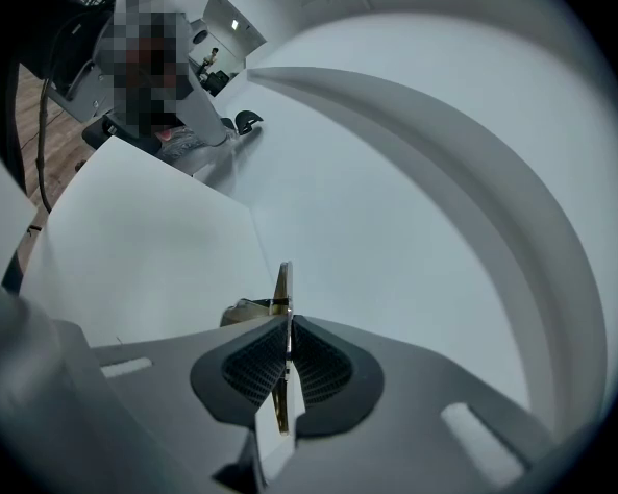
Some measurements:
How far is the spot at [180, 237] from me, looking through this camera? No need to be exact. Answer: Its depth is about 32 centimeters.
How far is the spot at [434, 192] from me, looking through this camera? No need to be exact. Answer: Its depth is about 37 centimeters.
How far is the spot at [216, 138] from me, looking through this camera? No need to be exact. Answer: Its depth is about 12 centimeters.
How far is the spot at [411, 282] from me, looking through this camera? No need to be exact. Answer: Its depth is about 36 centimeters.
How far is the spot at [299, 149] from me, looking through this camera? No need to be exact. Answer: Its depth is about 65 centimeters.
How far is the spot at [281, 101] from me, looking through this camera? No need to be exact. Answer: Its depth is about 90 centimeters.
